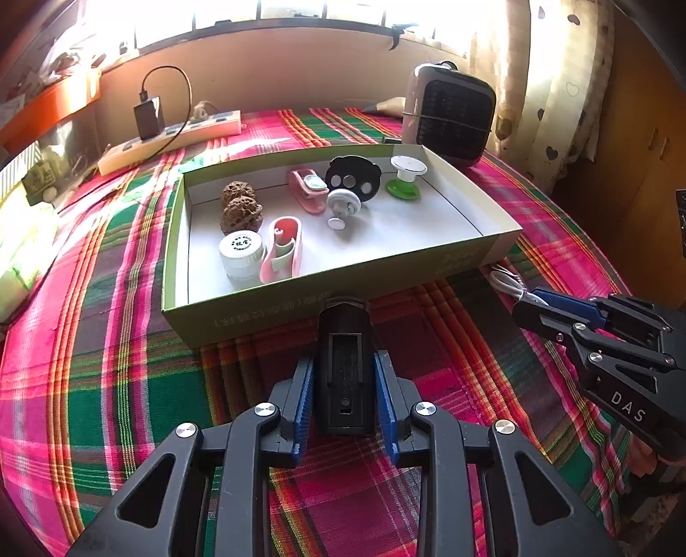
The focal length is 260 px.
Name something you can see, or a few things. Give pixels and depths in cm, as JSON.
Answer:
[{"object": "white jar", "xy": [241, 253], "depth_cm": 14.1}, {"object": "black disc", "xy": [353, 176], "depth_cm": 20.5}, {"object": "shallow green box", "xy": [343, 296], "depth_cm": 13.2}]

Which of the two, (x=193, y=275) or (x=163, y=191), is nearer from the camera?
(x=193, y=275)

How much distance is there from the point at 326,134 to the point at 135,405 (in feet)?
1.252

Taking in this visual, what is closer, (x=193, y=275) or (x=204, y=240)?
(x=193, y=275)

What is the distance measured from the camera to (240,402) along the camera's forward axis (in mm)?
112

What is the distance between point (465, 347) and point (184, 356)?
15.9 centimetres

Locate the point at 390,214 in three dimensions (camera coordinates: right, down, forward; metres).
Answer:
(0.039, -0.064, 0.211)

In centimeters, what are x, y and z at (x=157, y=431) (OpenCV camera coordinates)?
(-9.3, 7.0, 9.4)

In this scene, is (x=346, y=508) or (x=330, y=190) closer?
(x=346, y=508)

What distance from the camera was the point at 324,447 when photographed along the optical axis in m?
0.103

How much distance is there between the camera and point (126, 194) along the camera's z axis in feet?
0.711

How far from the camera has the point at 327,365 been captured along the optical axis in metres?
0.108

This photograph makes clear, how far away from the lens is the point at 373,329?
0.144 meters

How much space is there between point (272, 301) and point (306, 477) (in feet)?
0.269

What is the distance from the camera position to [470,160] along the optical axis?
289mm

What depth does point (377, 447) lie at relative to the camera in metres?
0.105

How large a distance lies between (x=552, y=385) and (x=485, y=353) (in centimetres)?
6.0

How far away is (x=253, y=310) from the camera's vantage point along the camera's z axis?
0.118 metres
